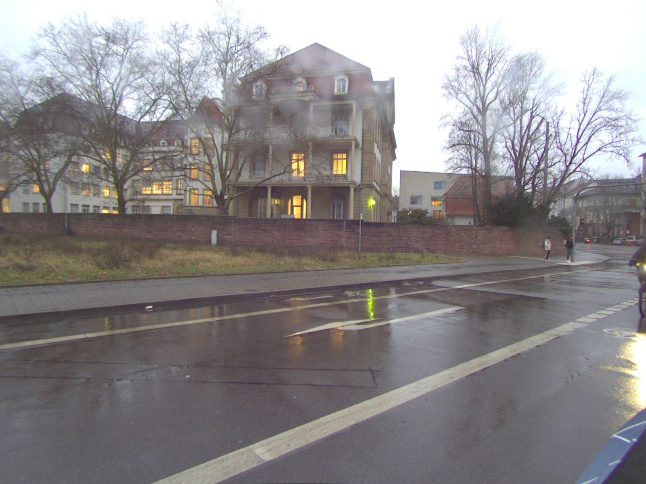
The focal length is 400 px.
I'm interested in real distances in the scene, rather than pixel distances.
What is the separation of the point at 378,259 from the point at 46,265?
13587 mm

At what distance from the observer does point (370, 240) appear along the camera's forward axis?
3078 cm

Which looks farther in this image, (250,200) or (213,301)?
(250,200)

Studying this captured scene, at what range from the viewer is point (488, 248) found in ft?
106

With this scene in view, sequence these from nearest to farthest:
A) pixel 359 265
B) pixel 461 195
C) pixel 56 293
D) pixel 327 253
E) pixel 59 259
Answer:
1. pixel 56 293
2. pixel 59 259
3. pixel 359 265
4. pixel 327 253
5. pixel 461 195

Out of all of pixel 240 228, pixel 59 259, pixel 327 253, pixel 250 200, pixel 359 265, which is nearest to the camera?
pixel 59 259

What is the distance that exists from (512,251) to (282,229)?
18692 millimetres

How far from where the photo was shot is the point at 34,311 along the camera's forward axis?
6.80m

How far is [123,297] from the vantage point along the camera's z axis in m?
8.33

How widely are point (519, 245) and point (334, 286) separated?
27.1 meters

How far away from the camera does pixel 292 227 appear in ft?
103

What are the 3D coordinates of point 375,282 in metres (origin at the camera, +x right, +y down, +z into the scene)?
(1.69, 1.26, 13.00)

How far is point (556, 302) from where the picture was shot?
1005 centimetres

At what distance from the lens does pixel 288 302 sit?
909 centimetres

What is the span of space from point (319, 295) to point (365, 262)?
7513 millimetres

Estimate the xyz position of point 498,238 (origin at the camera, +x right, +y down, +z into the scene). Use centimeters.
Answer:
(1402, -24, 3280)

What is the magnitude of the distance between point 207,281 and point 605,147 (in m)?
35.0

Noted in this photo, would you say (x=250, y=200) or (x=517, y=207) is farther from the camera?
(x=250, y=200)

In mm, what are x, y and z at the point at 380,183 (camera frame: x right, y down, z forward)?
(7225, -7128, 51082)

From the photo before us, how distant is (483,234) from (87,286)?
96.2ft

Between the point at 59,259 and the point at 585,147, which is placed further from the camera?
the point at 585,147

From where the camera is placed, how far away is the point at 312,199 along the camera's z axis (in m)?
44.2

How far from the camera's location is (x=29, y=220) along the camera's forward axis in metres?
41.1
